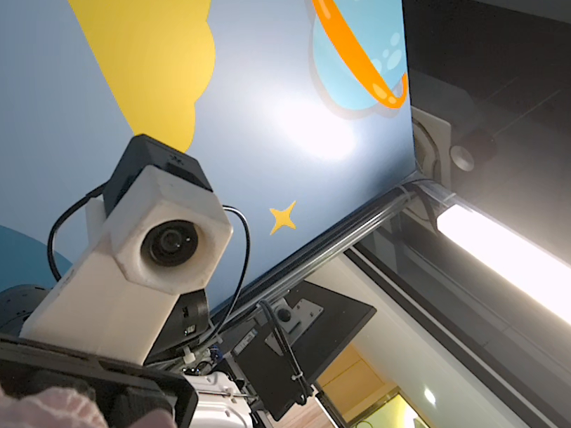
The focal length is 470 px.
### Let me know the depth of the point at <36, 136>.
19.9 inches

### For the log: distance between the point at <145, 228> and the point at <382, 56>?
25.8 inches

### Depth check: which is nearer the camera, the point at <261, 257> or the point at <119, 7>?
the point at <119, 7>

### The point at <54, 324> closer than 8 inches to the lens? Reply YES or NO.
YES

